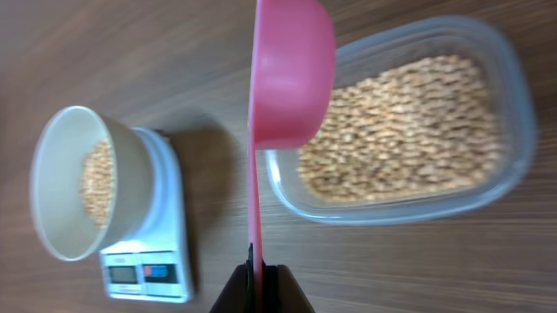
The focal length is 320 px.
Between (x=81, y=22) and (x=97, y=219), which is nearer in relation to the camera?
(x=97, y=219)

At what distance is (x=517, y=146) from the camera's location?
17.2cm

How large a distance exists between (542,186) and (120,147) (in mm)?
345

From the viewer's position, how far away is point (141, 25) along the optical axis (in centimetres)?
45.0

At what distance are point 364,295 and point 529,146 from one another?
0.557 feet

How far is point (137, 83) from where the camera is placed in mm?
444

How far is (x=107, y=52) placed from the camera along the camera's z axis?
0.49m

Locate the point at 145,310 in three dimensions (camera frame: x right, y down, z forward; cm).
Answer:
(-17.5, 20.2, 40.2)

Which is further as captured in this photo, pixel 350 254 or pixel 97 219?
pixel 97 219

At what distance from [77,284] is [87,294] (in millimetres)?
32

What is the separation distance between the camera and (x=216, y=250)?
1.155 ft

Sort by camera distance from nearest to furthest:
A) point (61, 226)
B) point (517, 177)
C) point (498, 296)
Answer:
point (517, 177)
point (498, 296)
point (61, 226)

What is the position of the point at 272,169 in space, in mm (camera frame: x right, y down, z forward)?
(-5, 10, 240)

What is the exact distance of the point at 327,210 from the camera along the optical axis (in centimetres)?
21.8

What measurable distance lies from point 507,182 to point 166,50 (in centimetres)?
39.8

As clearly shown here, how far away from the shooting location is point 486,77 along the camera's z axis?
0.651 feet

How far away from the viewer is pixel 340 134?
0.26 m

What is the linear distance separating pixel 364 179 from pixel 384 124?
44 mm

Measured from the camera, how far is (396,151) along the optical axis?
0.23 m

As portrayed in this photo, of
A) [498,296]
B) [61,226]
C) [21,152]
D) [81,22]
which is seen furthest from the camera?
[21,152]

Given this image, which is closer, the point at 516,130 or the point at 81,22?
the point at 516,130

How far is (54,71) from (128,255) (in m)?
0.41

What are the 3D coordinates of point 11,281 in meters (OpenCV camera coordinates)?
(-0.537, 0.250, 0.601)
